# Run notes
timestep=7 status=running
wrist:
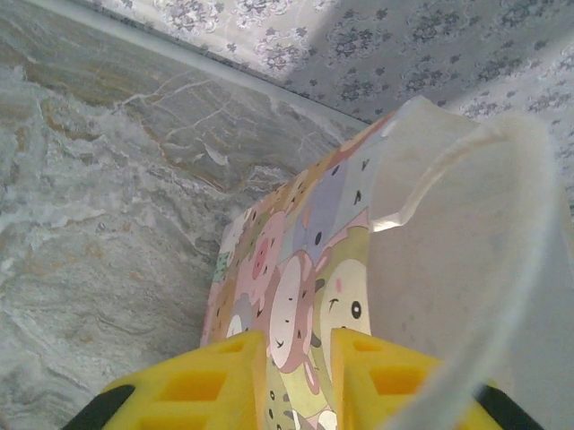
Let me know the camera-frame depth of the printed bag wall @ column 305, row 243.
Approximately 17.2 cm
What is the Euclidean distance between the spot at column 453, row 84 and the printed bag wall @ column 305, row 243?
Approximately 39.7 cm
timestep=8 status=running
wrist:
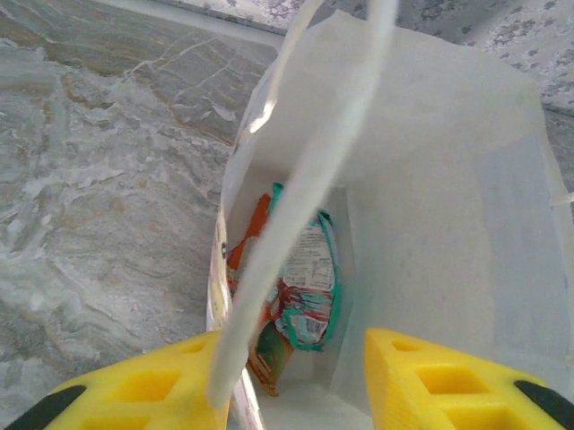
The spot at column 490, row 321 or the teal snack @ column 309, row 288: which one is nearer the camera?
The spot at column 490, row 321
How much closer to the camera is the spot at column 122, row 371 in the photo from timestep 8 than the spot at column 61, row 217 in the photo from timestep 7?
23.4 cm
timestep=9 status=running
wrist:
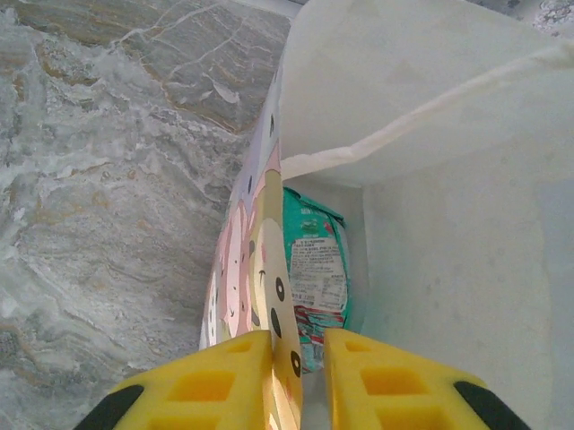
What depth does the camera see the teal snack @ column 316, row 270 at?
Approximately 26.5 cm
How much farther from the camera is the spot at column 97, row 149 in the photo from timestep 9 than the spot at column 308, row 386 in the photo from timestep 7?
17.2 cm
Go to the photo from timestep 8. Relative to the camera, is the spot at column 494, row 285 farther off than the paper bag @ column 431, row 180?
No
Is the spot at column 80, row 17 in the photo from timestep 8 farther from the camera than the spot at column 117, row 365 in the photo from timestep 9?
Yes
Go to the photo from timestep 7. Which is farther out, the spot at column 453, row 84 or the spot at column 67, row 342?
The spot at column 453, row 84
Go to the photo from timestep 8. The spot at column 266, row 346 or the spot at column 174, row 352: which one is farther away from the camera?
The spot at column 266, row 346
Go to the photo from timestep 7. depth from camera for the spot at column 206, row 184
Approximately 37.7 cm
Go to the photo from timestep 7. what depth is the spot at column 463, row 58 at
Approximately 41.4 cm
